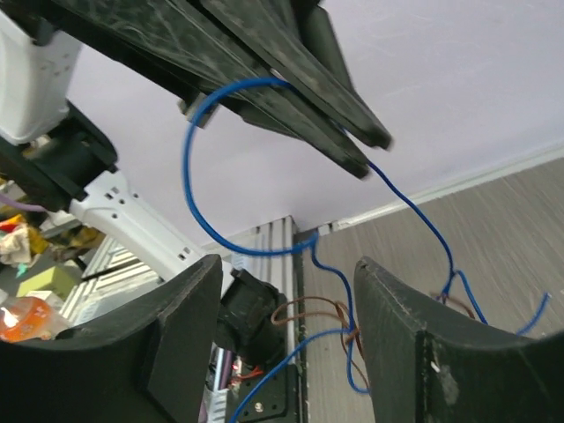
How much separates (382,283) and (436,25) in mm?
604

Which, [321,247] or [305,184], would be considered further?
[305,184]

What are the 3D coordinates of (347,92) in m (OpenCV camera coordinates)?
(0.017, -0.031, 0.100)

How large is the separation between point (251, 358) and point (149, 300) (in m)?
0.454

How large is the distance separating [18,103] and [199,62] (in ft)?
1.001

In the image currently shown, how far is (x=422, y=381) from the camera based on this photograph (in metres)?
0.067

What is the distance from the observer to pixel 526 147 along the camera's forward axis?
2.306 feet

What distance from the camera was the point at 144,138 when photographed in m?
0.701

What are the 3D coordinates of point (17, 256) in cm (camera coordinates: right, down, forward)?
(-230.4, 39.6, 335.6)

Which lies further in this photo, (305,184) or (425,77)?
(305,184)

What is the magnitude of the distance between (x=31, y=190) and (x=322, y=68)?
16.10 inches

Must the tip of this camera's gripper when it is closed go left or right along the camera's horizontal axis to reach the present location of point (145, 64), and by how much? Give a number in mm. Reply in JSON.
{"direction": "left", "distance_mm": 53}

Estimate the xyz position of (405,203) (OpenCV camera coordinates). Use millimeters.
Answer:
(222, -15, 675)

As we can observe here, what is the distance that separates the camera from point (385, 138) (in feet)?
0.325

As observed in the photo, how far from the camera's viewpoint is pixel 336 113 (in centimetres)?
9.9

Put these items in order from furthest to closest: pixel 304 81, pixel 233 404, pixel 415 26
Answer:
pixel 415 26 > pixel 233 404 > pixel 304 81

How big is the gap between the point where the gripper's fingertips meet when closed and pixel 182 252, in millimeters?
321

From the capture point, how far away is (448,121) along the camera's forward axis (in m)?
0.673

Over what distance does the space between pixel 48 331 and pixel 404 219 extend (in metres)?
0.629

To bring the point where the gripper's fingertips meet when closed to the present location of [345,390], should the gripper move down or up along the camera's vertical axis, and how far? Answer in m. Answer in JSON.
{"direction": "down", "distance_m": 0.202}

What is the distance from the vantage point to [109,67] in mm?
628

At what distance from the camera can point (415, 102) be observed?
2.149ft

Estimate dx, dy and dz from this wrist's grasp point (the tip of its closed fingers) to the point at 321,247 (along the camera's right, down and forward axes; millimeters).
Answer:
(70, 45, 541)

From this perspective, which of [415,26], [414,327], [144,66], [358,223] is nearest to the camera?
[414,327]

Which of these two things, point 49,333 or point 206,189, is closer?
point 49,333

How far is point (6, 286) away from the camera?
3124 mm

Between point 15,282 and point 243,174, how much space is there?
10.566 ft
